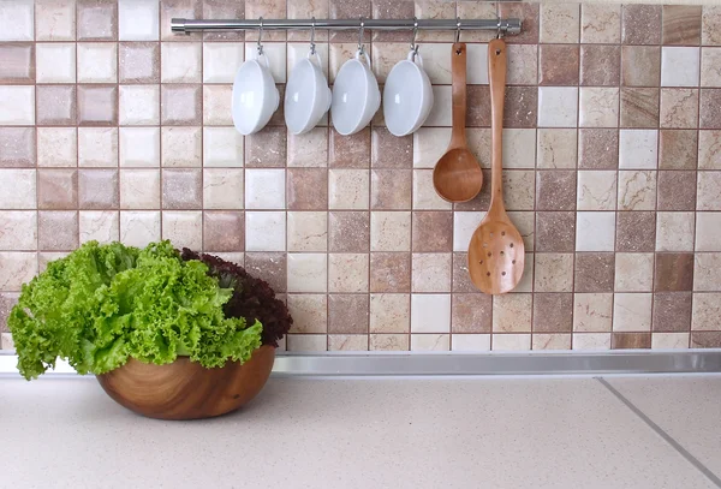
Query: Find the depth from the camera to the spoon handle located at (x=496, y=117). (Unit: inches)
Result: 61.3 in from the camera.
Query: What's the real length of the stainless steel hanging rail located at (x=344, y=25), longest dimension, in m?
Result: around 0.442 m
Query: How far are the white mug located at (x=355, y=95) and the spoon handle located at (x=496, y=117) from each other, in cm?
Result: My estimate is 18.3 cm.
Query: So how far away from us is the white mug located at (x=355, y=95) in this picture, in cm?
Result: I'd estimate 154.5 cm.
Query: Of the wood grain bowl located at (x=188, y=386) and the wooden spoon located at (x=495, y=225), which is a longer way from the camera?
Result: I think the wooden spoon.
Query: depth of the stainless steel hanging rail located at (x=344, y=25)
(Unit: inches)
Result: The stainless steel hanging rail located at (x=344, y=25) sits about 61.1 in away.
